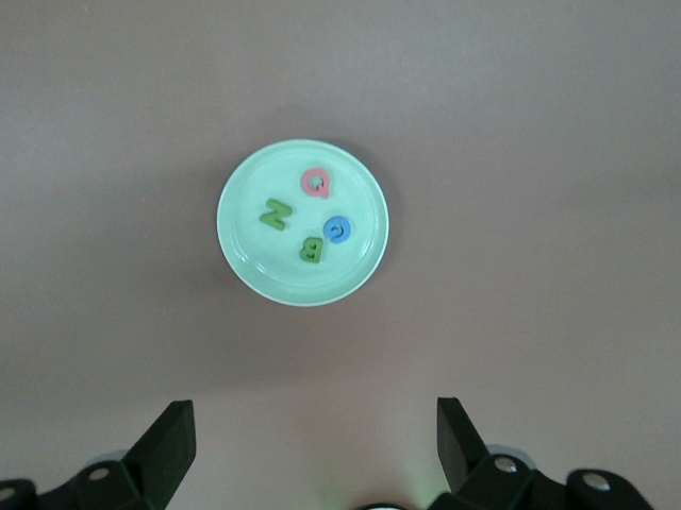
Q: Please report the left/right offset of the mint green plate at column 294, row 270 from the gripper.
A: Roughly 4.6 cm to the left.
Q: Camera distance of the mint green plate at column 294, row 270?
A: 51.3 cm.
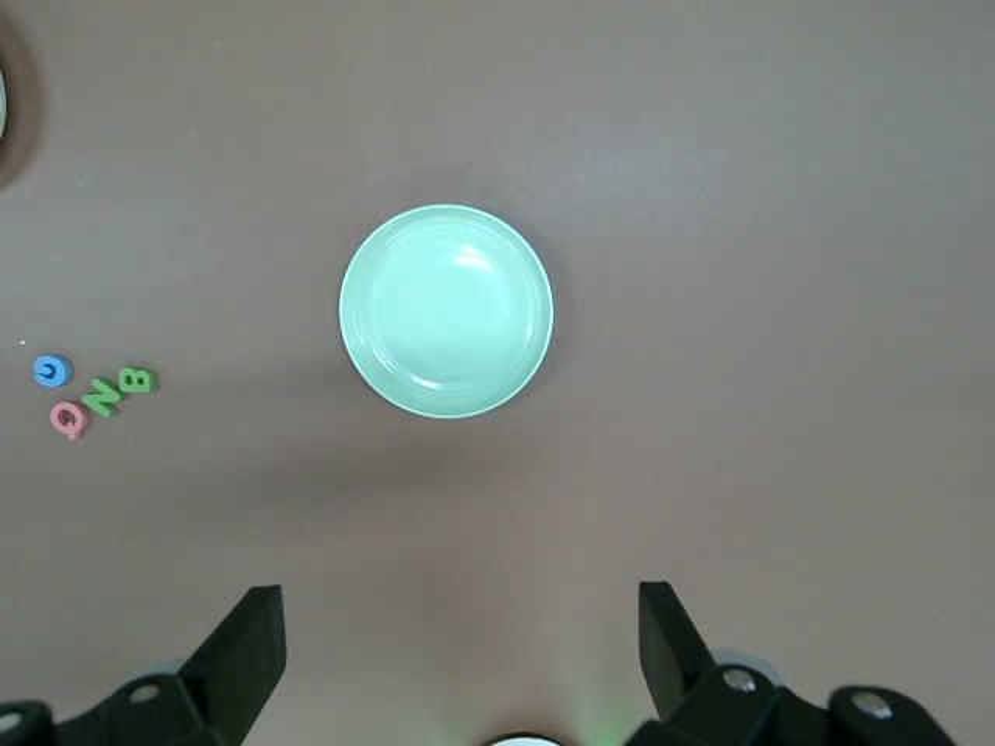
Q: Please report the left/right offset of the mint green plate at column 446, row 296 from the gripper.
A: Roughly 3.7 cm to the left.
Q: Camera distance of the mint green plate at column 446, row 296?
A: 57.5 cm.
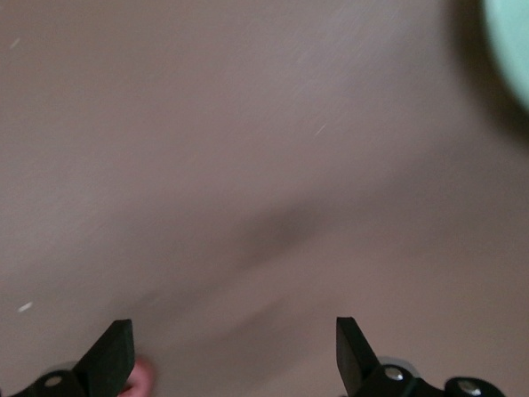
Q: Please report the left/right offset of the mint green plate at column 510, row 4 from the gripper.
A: Roughly 15.8 cm to the right.
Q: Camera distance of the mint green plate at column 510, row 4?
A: 19.8 cm.
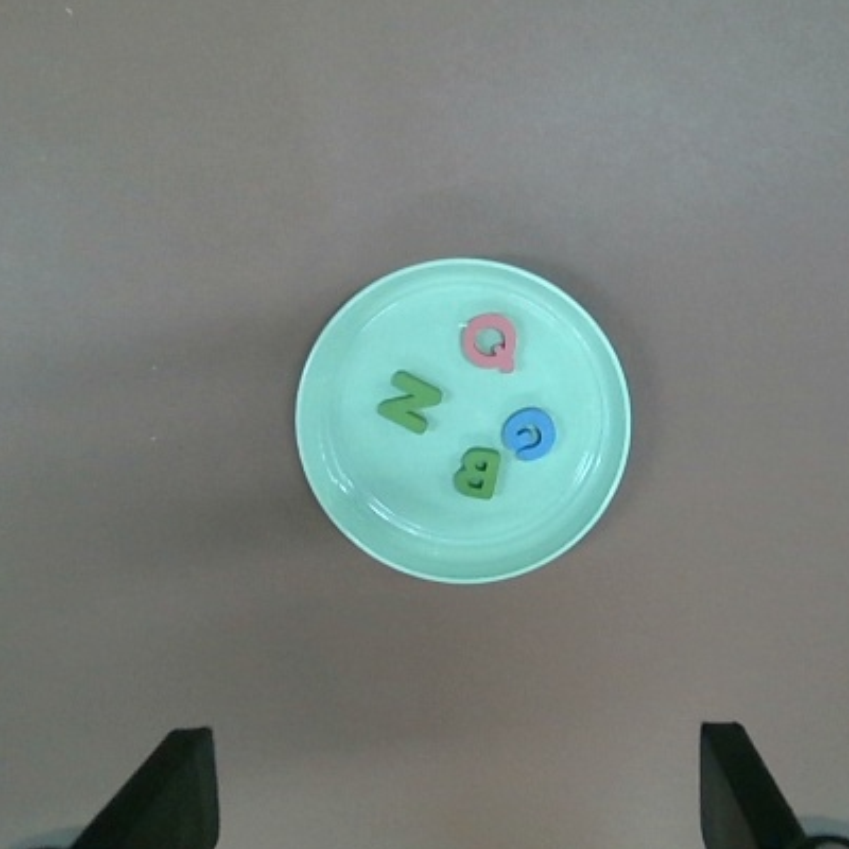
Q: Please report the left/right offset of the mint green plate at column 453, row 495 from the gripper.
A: Roughly 2.3 cm to the left.
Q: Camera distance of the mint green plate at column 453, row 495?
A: 51.9 cm.
